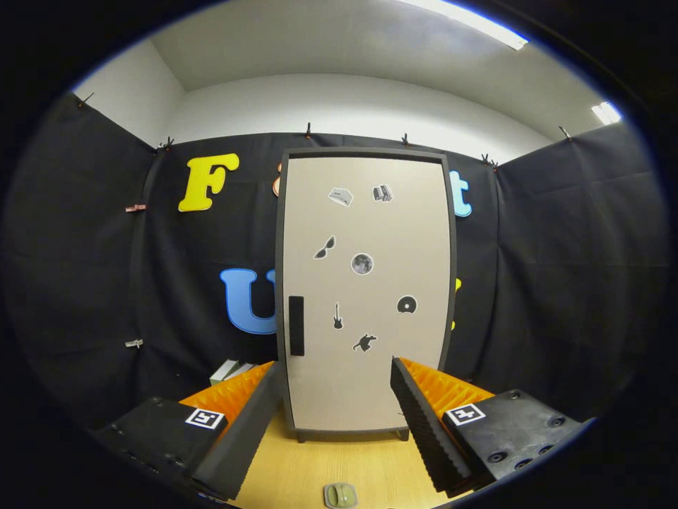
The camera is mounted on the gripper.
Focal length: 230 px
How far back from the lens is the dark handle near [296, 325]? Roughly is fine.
44 cm.
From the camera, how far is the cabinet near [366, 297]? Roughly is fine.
44 cm.
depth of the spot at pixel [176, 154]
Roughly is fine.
82 cm.
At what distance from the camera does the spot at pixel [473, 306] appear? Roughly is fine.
100 cm.
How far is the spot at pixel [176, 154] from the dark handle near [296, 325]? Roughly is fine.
108 cm.
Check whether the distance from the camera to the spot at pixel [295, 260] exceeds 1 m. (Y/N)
N.
